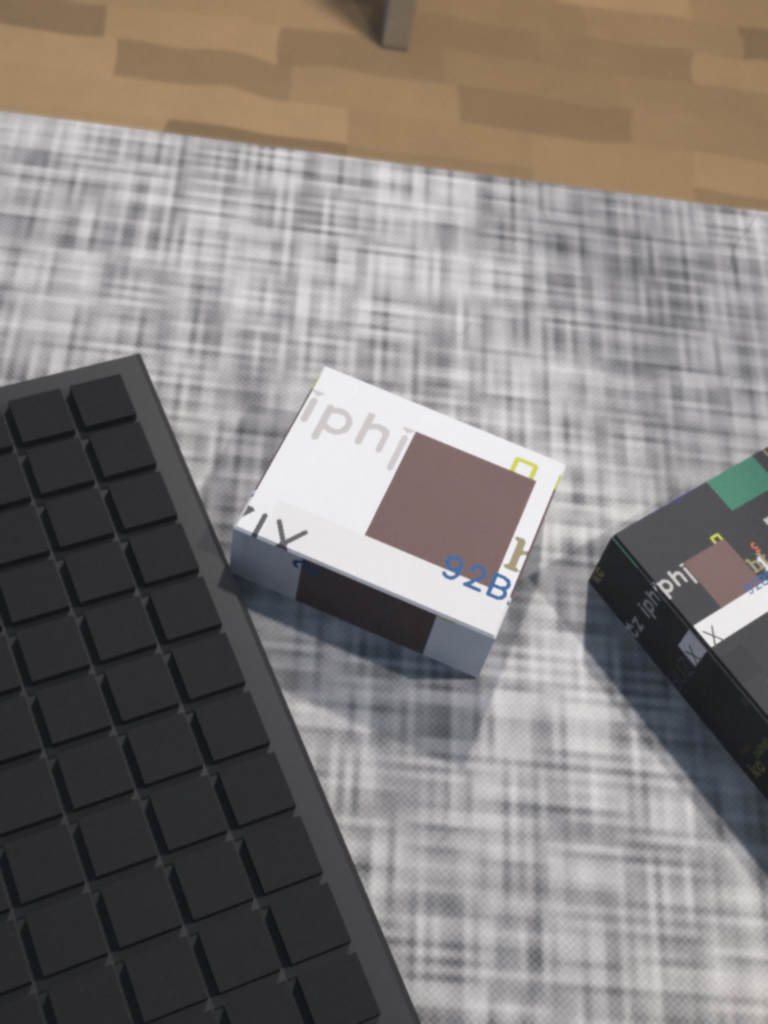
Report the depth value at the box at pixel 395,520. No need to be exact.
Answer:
~42 cm
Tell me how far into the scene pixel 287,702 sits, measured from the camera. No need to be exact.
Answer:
~41 cm
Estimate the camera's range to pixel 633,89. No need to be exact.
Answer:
~167 cm
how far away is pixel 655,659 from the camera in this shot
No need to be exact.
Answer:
~43 cm
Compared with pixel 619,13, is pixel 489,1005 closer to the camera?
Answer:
yes
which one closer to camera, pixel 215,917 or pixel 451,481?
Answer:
pixel 215,917
